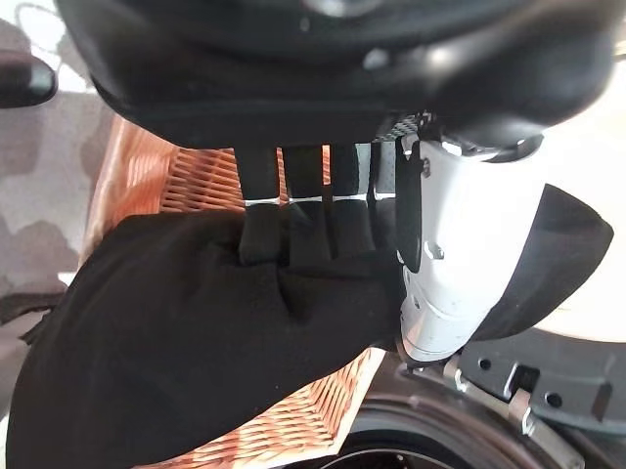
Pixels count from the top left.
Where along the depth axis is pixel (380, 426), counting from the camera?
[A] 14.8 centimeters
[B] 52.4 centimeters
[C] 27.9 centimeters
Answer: [C] 27.9 centimeters
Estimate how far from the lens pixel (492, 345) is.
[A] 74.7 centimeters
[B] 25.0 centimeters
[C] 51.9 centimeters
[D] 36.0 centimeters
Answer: [B] 25.0 centimeters
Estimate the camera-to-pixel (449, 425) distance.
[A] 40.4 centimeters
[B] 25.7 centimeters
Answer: [B] 25.7 centimeters
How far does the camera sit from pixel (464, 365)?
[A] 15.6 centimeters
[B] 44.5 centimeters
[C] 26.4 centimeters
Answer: [C] 26.4 centimeters
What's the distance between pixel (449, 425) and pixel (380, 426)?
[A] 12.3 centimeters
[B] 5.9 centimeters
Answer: [B] 5.9 centimeters
